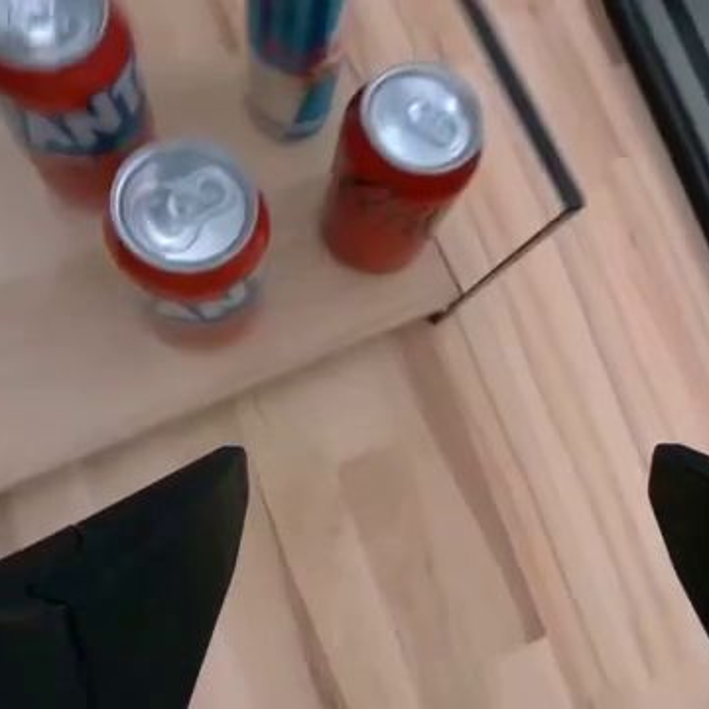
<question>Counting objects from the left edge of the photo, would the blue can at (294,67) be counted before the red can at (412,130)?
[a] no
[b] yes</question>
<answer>[b]</answer>
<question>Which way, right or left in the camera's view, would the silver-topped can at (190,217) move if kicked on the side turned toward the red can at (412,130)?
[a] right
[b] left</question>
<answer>[b]</answer>
